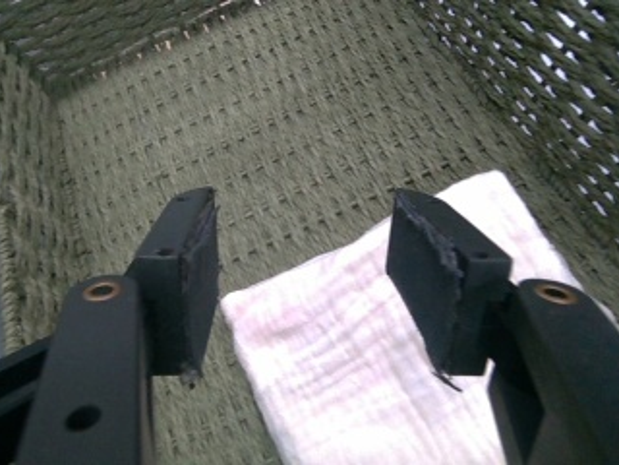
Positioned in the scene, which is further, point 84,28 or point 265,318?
point 84,28

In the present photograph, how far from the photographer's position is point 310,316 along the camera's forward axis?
0.19 meters

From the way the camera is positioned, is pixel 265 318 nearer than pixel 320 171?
Yes

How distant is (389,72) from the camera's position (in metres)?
0.26

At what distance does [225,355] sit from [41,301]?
0.295 feet

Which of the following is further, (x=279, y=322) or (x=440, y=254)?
(x=279, y=322)

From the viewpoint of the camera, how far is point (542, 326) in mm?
66

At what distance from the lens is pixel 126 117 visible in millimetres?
275

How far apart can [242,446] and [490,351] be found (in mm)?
151

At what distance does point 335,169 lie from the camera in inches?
9.42

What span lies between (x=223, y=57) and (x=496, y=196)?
0.20 metres

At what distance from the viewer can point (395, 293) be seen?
184 millimetres

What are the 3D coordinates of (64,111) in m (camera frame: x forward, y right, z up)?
(0.286, -0.175, 0.086)

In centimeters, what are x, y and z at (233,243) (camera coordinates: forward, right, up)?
(23.2, -4.3, -0.6)

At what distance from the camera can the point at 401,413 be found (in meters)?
0.17

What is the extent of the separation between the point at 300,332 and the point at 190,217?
11.0 cm

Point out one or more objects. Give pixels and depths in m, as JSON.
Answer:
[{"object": "basket wall", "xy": [302, 95], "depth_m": 0.262}, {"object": "cloth", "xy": [351, 369], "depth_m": 0.182}]

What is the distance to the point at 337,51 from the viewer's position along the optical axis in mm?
271
